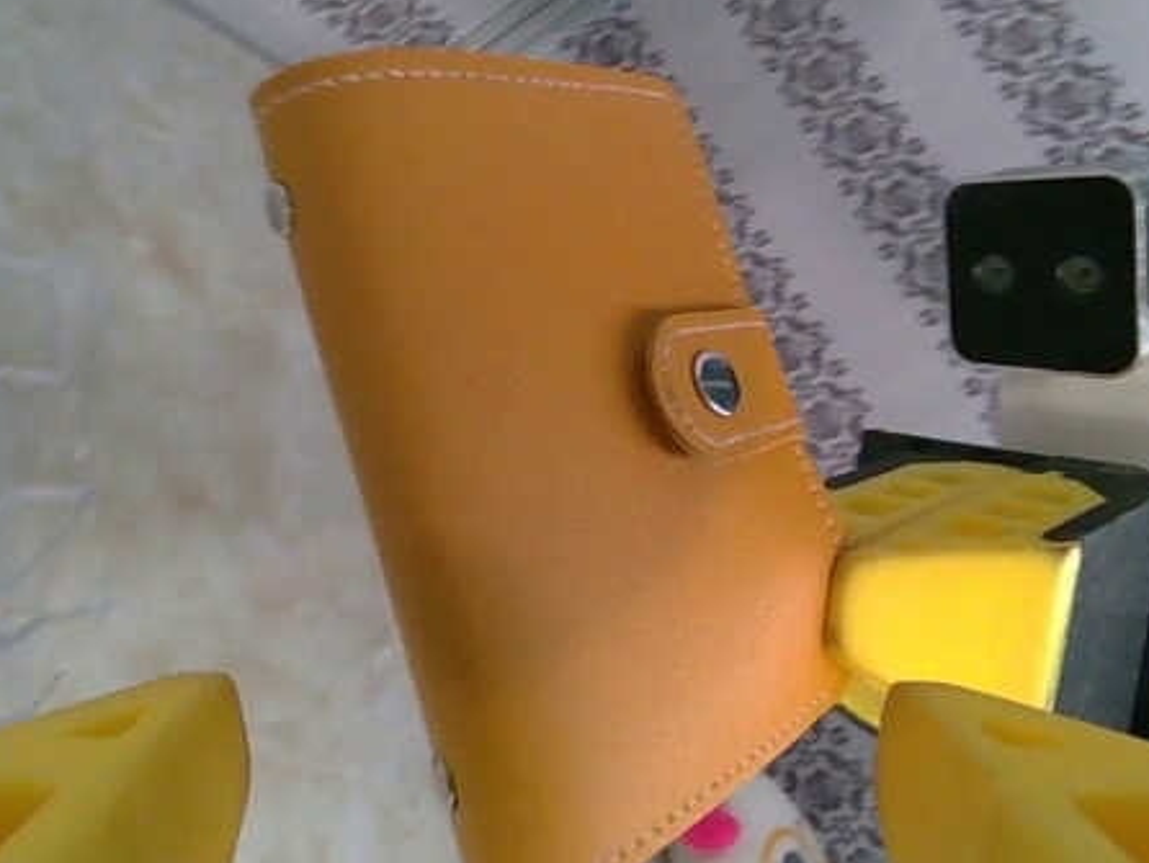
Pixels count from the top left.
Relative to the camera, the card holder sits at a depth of 13.2 centimeters.
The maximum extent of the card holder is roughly 10.6 centimeters.
